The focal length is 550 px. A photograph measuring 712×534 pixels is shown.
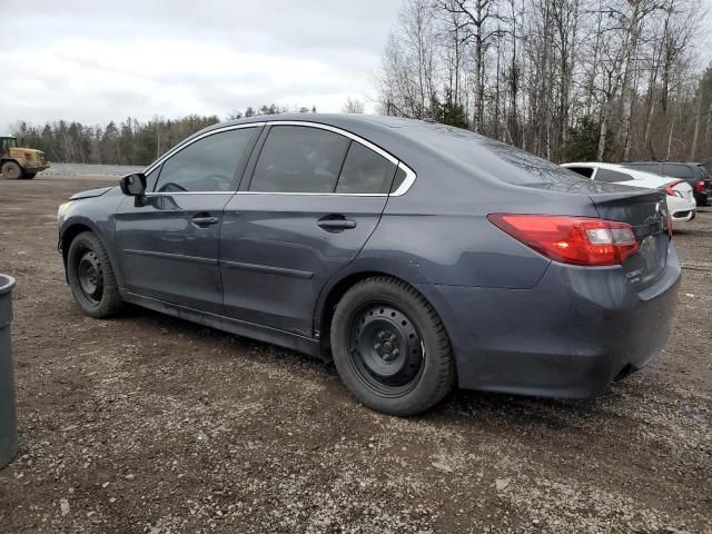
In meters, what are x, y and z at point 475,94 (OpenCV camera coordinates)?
(6.59, -9.53, 30.09)

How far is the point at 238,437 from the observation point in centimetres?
268

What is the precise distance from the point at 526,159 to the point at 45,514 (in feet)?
9.76

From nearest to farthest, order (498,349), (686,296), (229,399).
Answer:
(498,349)
(229,399)
(686,296)

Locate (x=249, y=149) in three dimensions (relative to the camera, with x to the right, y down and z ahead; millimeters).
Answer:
(-699, -773, 3598)

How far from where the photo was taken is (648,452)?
8.48 feet

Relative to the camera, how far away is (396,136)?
9.80 ft

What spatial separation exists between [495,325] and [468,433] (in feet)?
2.07

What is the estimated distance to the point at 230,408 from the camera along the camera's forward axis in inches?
118

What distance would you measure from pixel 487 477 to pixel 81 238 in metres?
3.85

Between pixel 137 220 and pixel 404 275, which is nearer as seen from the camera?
pixel 404 275

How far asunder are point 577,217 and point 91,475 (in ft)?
7.76

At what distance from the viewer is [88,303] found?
4.68 m

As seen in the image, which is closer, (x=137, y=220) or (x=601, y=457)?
(x=601, y=457)

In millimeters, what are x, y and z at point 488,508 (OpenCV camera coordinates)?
(525, 955, 2156)

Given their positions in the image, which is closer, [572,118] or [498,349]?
[498,349]

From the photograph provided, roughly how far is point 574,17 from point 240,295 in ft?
103

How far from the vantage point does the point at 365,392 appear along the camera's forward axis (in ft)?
9.77

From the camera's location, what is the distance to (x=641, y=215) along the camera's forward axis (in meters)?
2.62

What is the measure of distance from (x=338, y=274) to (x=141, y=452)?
1.28 m

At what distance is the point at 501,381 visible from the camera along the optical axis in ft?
8.42

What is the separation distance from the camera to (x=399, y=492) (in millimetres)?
2256

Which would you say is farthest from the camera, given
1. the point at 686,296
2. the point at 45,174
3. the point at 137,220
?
the point at 45,174
